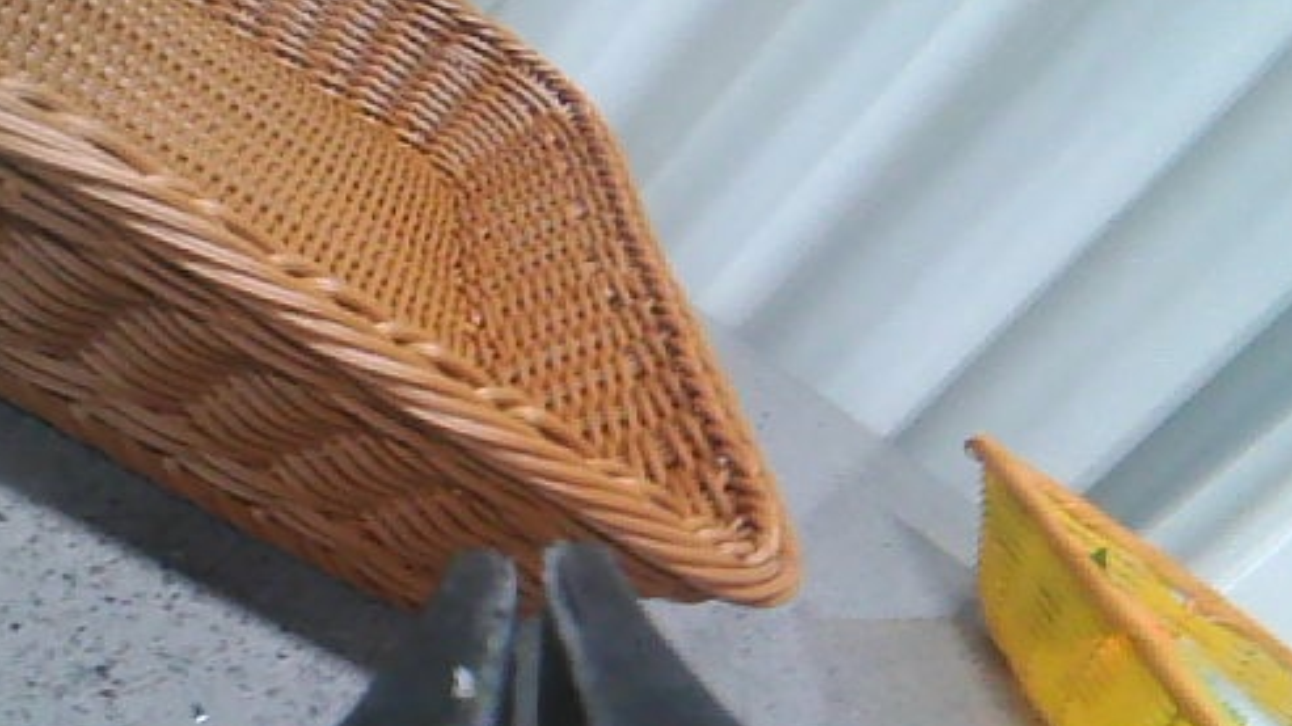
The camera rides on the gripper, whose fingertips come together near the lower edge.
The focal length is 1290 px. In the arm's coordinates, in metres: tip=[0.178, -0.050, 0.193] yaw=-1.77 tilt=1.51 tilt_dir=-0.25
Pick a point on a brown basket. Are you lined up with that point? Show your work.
Brown basket: at (210, 229)
Going straight down, the gripper lands: below the image
Gap right in the image ≈ -0.042 m
Gap up in the image ≈ 0.088 m
Image right, in the arm's axes = (cos(yaw), sin(yaw)) = (cos(-1.77), sin(-1.77)) = (-0.198, -0.980)
Image up, in the arm's axes = (-sin(yaw), cos(yaw)) = (0.980, -0.198)
Move = gap right × image right + gap up × image up = -0.042 × (-0.198, -0.980) + 0.088 × (0.980, -0.198) = (0.095, 0.024) m
Target = tip + move = (0.178, -0.050) + (0.095, 0.024) = (0.273, -0.026) m
Length of the move = √(0.095² + 0.024²) = 0.098 m
Lined up (within 0.02 m)? 0.098 ≥ 0.02, so no
